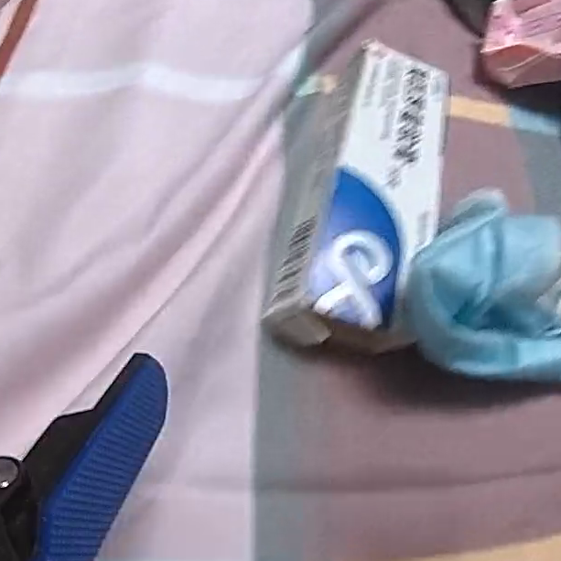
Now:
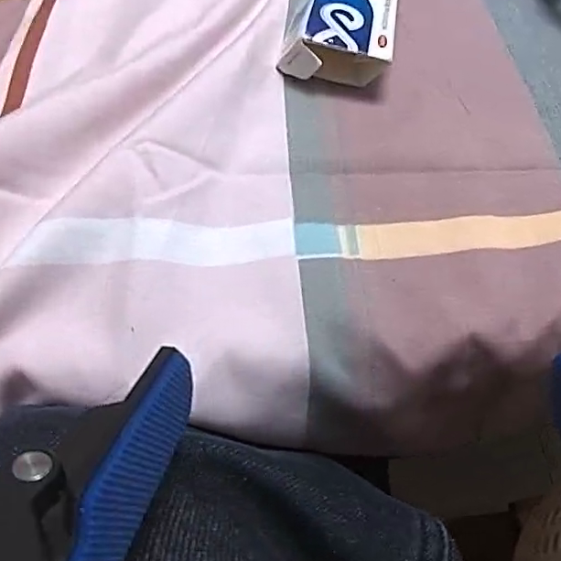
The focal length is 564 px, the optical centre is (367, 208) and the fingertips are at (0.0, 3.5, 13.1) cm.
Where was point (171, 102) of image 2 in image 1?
[105, 367]
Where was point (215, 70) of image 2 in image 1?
[169, 318]
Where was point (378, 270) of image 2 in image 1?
out of view
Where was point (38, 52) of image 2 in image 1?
out of view
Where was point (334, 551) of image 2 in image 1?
out of view
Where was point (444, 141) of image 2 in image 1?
[454, 436]
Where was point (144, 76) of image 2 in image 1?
[66, 320]
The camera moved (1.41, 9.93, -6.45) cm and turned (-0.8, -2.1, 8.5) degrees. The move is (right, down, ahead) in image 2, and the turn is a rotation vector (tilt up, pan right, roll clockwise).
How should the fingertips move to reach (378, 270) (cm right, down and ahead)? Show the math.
In image 1: out of view, so can't triangulate
Depth ≈ 19.9 cm
Right of the camera = (x − centre x) × depth ÷ focal length = (378 − 367) × 19.9 ÷ 564 = 0.4 cm
Down from the camera = (y − centre y) × depth ÷ focal length = (270 − 208) × 19.9 ÷ 564 = 2.2 cm
From the fingertips = (right, down, depth) − fingertips = (0.4, 2.2, 19.9) − (0.0, 3.5, 13.1) = (0.4, -1.3, 6.8) cm
Between the fingers? no
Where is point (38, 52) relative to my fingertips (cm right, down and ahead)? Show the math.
In image 1: out of view, so can't triangulate
Depth ≈ 23.2 cm
Right of the camera ≈ -15.9 cm
Down from the camera ≈ -7.5 cm
From the fingertips = (right, down, depth) − fingertips = (-15.9, -7.5, 23.2) − (0.0, 3.5, 13.1) = (-15.9, -11.0, 10.1) cm
Between the fingers? no
